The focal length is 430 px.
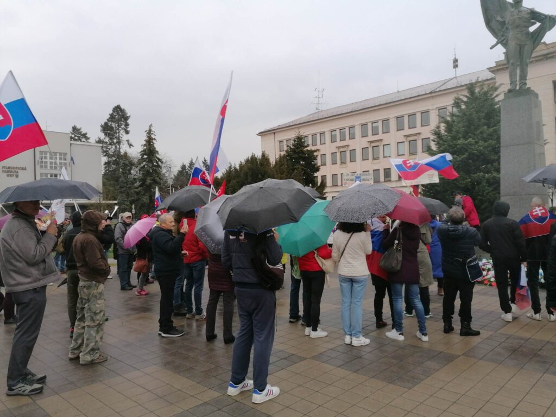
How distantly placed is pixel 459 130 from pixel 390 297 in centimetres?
2261

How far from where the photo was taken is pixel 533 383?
4738 mm

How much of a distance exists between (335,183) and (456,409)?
66020 millimetres

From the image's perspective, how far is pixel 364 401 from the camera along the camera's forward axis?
4352mm

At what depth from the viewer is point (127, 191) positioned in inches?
2322

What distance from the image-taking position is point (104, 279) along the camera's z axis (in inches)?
227

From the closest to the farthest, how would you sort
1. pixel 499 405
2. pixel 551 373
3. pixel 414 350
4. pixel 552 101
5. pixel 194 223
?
1. pixel 499 405
2. pixel 551 373
3. pixel 414 350
4. pixel 194 223
5. pixel 552 101

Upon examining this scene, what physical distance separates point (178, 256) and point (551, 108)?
46.8 metres

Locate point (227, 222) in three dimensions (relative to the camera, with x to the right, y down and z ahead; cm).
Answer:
(-49, 14, 421)

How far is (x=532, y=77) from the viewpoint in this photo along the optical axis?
43.2 m

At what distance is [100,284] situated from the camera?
577 cm

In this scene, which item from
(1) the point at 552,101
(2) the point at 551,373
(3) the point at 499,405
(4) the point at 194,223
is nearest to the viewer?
(3) the point at 499,405

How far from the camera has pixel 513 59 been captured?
12.5 m

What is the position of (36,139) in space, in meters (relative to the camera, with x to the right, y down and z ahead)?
(-3.20, -0.92, 5.68)

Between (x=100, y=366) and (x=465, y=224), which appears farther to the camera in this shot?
(x=465, y=224)

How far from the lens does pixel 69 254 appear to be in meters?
6.57

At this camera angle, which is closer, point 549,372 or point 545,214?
point 549,372

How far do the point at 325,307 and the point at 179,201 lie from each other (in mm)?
3702

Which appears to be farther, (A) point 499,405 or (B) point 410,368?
(B) point 410,368

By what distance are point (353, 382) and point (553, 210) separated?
6224mm

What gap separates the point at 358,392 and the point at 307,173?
38.6 meters

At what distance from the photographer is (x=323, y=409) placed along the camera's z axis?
13.8ft

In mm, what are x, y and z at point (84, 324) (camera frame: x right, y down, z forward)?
(-2621, 1574, 5832)
